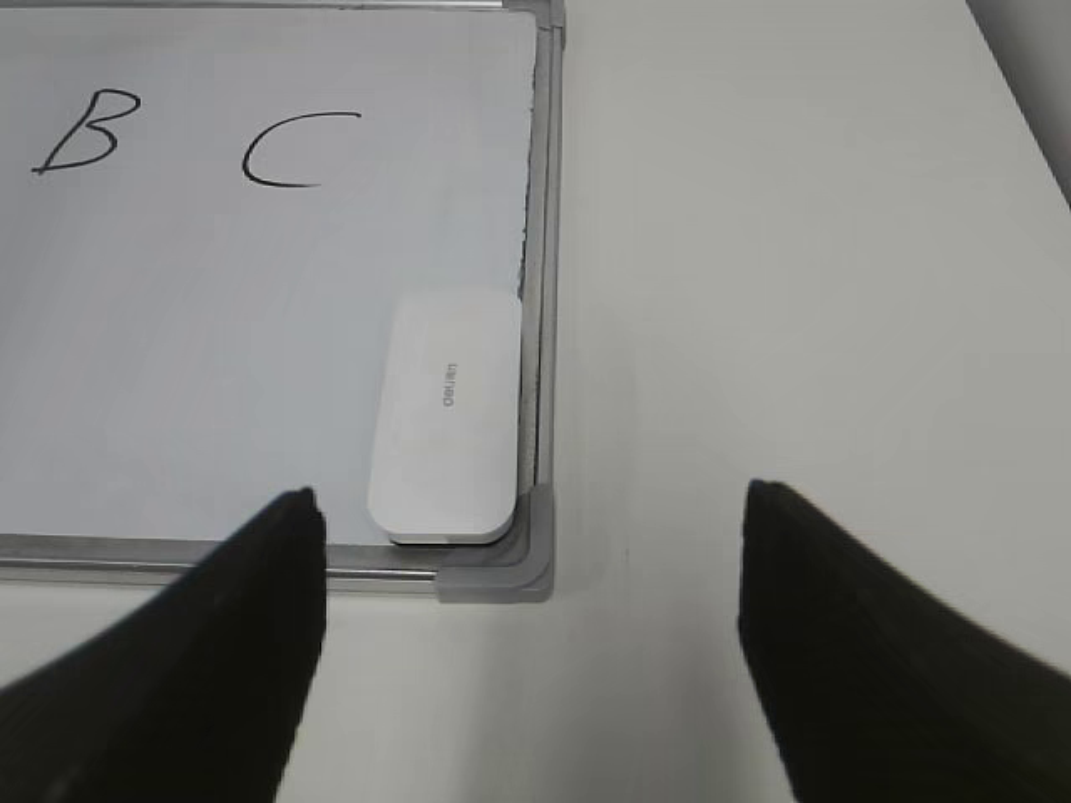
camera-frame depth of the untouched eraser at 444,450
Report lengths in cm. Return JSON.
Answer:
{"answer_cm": 34.0}
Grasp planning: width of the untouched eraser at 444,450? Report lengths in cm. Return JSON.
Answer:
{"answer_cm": 6.1}
